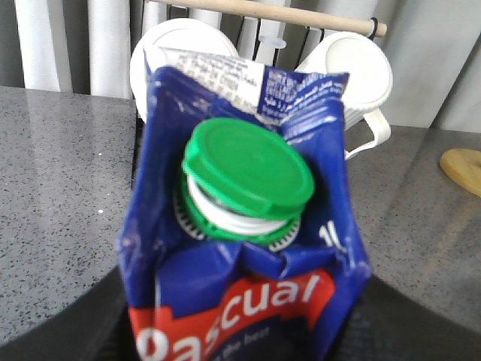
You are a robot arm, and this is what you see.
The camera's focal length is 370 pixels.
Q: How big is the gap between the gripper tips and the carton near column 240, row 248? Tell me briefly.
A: The separation between the fingertips and the carton near column 240, row 248 measures 49 mm.
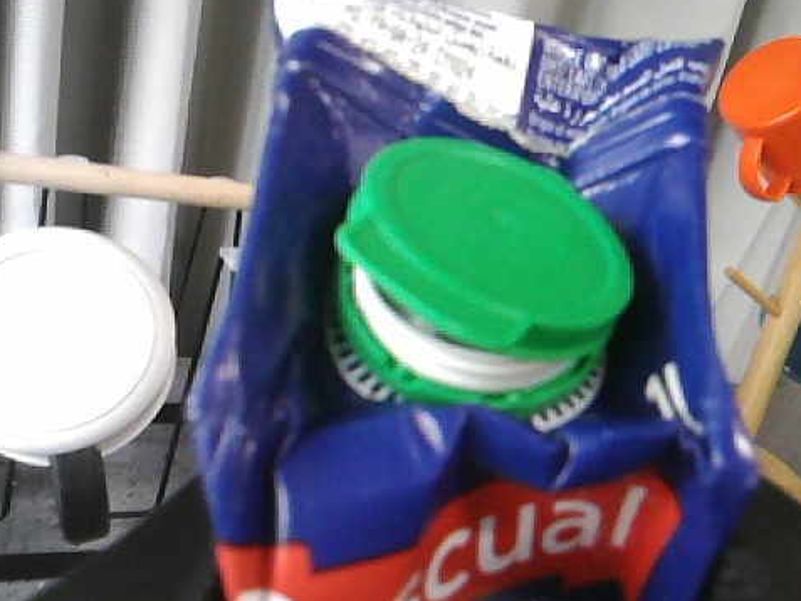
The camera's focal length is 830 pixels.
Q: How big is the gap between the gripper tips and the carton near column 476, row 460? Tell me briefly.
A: The separation between the fingertips and the carton near column 476, row 460 measures 48 mm.
